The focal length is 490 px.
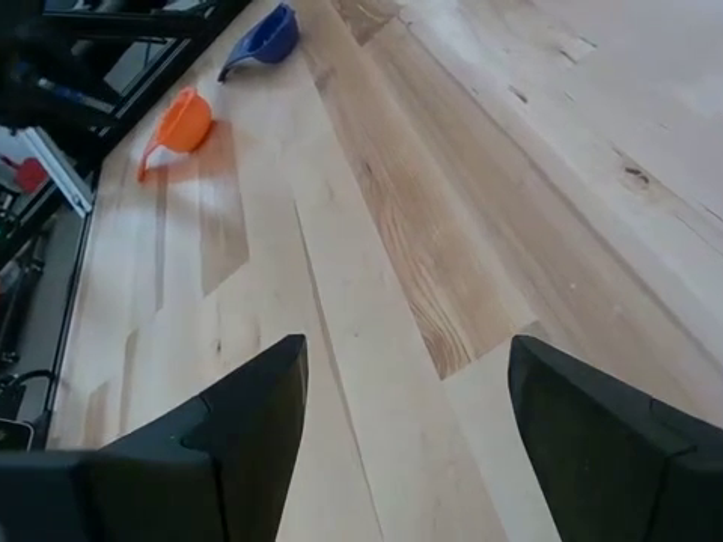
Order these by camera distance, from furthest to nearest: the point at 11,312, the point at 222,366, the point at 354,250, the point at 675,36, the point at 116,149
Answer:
1. the point at 11,312
2. the point at 116,149
3. the point at 222,366
4. the point at 354,250
5. the point at 675,36

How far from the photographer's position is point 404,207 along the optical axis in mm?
251

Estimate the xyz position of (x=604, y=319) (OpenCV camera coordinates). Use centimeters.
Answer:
(8.2, 1.7, 16.3)

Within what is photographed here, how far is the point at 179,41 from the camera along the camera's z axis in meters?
0.623

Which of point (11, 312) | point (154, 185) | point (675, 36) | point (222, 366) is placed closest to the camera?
point (675, 36)

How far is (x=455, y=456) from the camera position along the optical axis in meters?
0.173

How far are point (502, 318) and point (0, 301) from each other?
3.958 metres

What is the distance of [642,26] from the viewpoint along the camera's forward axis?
0.691ft

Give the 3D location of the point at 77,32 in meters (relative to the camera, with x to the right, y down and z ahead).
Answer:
(-0.332, -0.278, 0.573)

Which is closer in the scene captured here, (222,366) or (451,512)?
(451,512)

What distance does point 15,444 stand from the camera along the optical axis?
0.362 meters

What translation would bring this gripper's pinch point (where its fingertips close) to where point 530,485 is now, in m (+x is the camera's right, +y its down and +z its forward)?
(0.042, 0.048, 0.045)

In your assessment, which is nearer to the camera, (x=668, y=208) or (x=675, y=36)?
(x=668, y=208)

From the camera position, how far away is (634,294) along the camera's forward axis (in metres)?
0.161

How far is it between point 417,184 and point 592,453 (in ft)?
0.635

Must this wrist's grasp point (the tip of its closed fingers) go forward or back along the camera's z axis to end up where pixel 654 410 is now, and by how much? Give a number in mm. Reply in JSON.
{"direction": "back", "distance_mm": 39}

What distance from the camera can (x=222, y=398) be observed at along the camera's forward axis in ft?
0.241

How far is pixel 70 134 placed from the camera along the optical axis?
0.640m

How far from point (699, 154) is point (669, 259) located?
0.042m

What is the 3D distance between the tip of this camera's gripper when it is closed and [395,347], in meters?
0.105

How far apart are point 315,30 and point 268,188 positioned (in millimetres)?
170

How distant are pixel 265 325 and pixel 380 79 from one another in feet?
0.582

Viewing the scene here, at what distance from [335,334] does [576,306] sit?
0.371 ft

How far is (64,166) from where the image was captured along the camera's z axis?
0.603 metres

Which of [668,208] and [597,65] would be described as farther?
[597,65]

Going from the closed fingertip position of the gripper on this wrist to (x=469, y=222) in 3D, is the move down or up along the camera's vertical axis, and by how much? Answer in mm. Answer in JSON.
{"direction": "up", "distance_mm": 42}

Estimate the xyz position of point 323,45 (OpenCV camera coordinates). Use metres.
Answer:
(-0.031, -0.184, 0.401)
